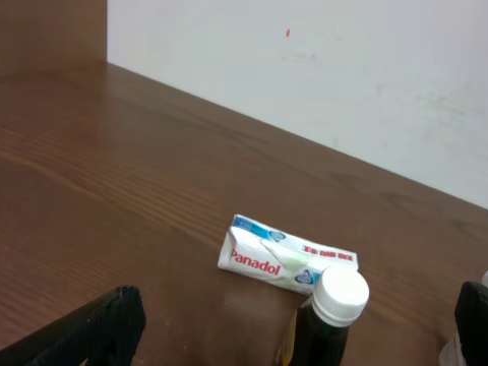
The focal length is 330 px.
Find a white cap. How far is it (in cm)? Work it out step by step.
Location: (341, 295)
Edges: (326, 323), (353, 269)
Span in the image = sqrt((353 - 326)^2 + (323 - 269)^2) = 60 px
Physical span ≈ 3.4 cm
Depth = focal length * physical span / span in the image = 330 * 3.4 / 60 = 18.7 cm
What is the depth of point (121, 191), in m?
0.37
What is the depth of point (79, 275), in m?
0.27
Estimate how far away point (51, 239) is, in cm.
29.1
